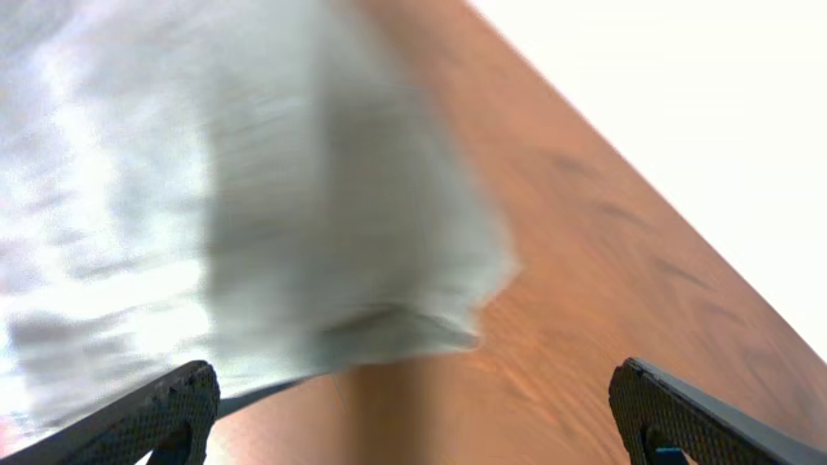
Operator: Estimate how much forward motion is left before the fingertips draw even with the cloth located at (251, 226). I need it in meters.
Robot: 0.245 m forward.
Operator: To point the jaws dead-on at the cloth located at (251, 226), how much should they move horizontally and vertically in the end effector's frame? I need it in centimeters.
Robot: The in-plane displacement from the gripper axis to the cloth located at (251, 226) amounts to 13.7 cm left and 7.6 cm down.
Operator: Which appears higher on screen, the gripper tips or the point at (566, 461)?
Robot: The gripper tips are higher in the image.
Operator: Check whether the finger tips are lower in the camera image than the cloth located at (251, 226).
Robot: Yes.
